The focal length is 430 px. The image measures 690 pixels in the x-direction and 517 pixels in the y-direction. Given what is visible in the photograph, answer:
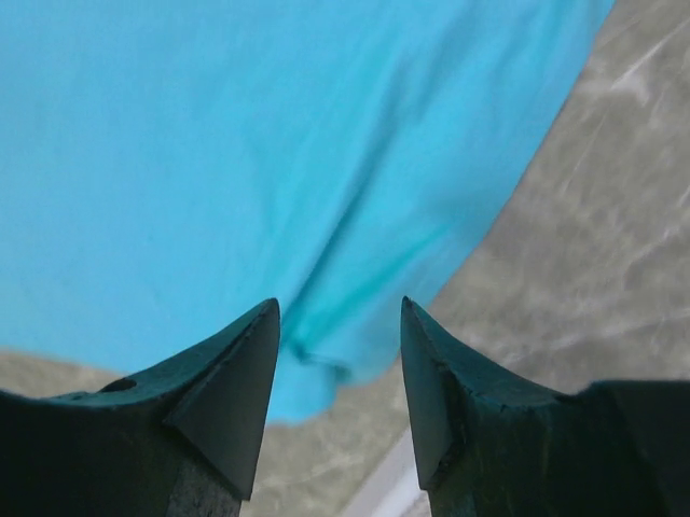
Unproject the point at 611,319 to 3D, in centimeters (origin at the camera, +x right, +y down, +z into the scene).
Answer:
(18.5, 4.5, 30.1)

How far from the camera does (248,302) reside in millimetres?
303

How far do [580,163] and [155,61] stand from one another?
267 mm

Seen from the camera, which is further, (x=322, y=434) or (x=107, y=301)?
(x=322, y=434)

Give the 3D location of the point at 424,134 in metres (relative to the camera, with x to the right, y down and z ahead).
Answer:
(0.044, -0.075, 0.260)

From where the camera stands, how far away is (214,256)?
0.292 meters

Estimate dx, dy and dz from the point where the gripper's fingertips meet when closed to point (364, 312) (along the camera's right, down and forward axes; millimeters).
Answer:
(14, 21, 151)

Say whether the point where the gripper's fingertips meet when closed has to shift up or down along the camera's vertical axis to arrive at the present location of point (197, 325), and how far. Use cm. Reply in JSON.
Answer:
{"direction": "down", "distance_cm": 3.3}

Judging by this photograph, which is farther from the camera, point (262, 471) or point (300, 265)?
point (262, 471)

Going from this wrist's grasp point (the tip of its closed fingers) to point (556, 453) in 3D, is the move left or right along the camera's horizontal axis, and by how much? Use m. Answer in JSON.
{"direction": "right", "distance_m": 0.025}

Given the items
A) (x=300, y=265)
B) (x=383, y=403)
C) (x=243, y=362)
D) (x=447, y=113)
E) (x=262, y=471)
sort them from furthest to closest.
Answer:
1. (x=262, y=471)
2. (x=383, y=403)
3. (x=300, y=265)
4. (x=447, y=113)
5. (x=243, y=362)

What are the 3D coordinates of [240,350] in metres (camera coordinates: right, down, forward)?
(-0.026, 0.022, 0.099)

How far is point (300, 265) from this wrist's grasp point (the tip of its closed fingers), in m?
0.147

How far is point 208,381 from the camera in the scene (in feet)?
0.258

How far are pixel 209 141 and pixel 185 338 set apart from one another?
5.77 inches

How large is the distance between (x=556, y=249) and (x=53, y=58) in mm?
338

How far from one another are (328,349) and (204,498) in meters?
0.218

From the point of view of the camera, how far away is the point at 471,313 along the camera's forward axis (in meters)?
0.302

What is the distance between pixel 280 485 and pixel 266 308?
0.295 metres

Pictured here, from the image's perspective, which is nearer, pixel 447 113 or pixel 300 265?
pixel 447 113

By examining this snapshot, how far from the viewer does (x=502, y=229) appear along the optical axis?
281mm

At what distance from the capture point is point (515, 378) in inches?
3.14

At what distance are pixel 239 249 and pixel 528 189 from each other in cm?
19.5

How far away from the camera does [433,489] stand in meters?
0.090

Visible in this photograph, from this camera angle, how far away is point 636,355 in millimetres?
310

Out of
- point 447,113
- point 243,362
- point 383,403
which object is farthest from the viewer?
point 383,403

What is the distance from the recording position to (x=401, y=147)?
0.865ft
